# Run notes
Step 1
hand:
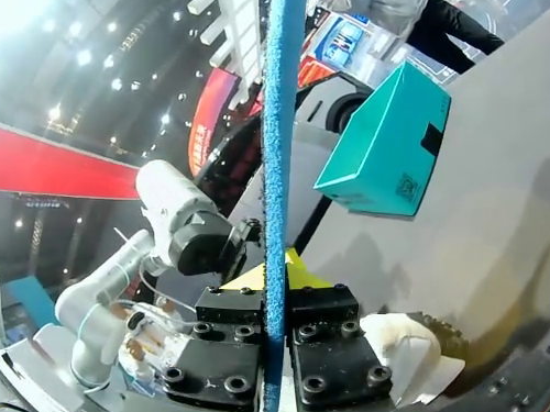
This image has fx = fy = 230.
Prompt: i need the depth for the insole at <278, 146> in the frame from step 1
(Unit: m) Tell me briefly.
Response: It's 0.064 m away.

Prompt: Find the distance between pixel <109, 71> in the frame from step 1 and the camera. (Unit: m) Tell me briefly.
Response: 3.584 m or so.

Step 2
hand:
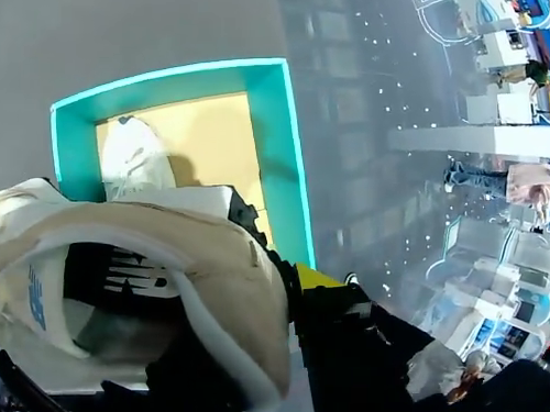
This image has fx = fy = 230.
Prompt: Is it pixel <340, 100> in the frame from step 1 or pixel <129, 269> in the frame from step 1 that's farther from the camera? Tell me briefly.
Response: Pixel <340, 100> in the frame from step 1 is further away.

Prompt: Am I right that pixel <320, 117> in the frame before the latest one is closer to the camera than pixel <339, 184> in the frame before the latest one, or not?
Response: No.

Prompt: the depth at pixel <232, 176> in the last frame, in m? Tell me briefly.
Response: 0.388 m.

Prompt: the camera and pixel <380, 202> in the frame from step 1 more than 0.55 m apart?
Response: No.

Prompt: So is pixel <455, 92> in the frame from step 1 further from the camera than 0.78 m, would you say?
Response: No.

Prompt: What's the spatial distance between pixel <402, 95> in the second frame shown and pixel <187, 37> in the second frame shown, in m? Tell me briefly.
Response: ~0.537 m

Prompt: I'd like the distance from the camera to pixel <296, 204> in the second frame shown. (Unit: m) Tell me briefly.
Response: Roughly 0.311 m.

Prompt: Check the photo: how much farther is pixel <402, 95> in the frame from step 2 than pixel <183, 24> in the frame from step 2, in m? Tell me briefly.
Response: I'd say 0.208 m.

